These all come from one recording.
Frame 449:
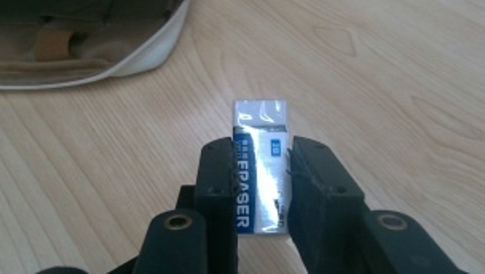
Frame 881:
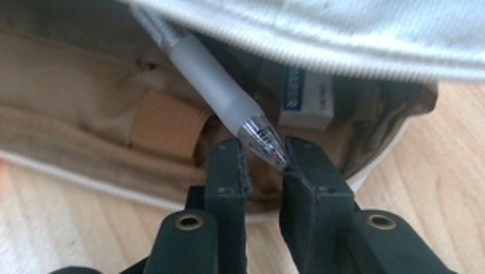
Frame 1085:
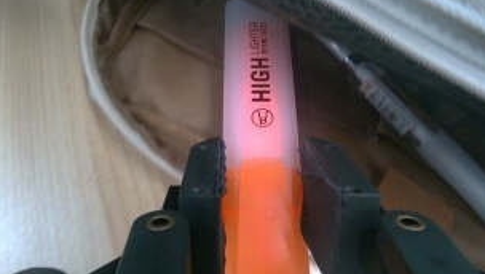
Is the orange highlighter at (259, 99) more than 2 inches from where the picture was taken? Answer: Yes
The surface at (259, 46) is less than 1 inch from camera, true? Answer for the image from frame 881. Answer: No
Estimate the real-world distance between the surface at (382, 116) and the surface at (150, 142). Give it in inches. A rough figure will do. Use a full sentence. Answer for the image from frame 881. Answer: The direct distance between the surface at (382, 116) and the surface at (150, 142) works out to 3 inches.
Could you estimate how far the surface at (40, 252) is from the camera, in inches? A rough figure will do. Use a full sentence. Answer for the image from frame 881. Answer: The z-distance from the camera to the surface at (40, 252) is 5 inches.
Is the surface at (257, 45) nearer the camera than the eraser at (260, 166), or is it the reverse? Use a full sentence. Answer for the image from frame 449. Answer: Measured from the camera, the closer of the surface at (257, 45) and the eraser at (260, 166) is the eraser at (260, 166).
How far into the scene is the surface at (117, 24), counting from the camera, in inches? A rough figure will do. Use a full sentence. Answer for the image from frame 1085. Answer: Relative to the camera, the surface at (117, 24) sits at a depth of 6 inches.
